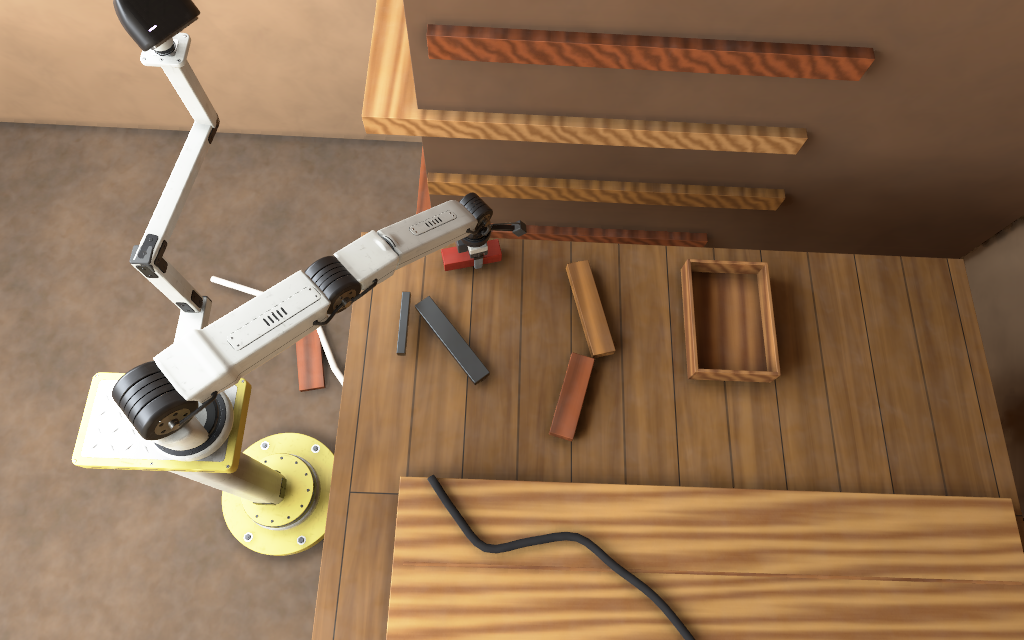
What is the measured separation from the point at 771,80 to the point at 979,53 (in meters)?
0.421

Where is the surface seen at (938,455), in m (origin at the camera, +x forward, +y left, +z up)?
(1.437, -0.890, -0.283)

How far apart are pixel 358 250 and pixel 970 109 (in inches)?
58.52

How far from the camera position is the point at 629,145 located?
5.802ft

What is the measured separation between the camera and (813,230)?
2.212m

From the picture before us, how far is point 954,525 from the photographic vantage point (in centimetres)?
135.4

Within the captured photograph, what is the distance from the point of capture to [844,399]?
1.473m

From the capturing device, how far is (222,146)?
100.23 inches

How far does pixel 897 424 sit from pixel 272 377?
1.776m

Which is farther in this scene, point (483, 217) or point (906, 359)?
point (906, 359)

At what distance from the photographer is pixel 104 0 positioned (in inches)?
78.39

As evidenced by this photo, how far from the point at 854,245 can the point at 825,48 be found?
101.6 cm

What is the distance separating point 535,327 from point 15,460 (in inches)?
68.44

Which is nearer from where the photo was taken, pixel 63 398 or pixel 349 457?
pixel 349 457

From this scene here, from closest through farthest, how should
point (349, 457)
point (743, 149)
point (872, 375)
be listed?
1. point (349, 457)
2. point (872, 375)
3. point (743, 149)

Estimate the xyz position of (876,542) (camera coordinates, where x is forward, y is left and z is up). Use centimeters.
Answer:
(133.7, -70.7, -43.2)

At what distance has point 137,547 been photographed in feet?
6.686

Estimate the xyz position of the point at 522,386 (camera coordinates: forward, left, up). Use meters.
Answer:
(1.455, -0.022, -0.140)

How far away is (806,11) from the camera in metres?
1.384

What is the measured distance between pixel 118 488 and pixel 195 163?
140.4 centimetres

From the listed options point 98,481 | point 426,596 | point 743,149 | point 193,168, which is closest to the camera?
point 193,168

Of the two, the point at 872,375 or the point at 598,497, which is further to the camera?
the point at 872,375

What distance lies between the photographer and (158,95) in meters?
2.378
